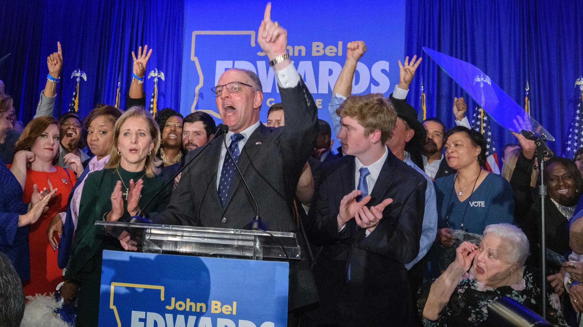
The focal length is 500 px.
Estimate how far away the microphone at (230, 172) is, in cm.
179.4
